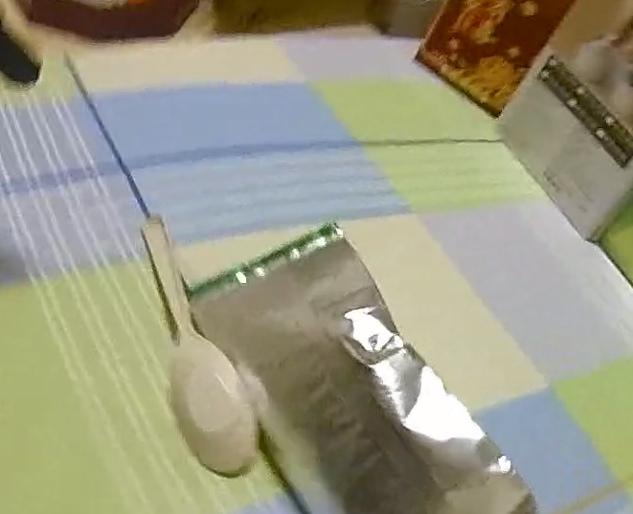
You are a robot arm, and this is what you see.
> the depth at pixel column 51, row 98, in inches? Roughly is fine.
17 in.
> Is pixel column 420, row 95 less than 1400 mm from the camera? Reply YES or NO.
YES.
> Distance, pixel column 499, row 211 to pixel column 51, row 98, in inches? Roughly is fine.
12 in.
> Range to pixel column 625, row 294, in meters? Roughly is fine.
0.49 m.
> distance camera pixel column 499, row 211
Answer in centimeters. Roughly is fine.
51 cm.
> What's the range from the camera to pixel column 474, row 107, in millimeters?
611 mm.
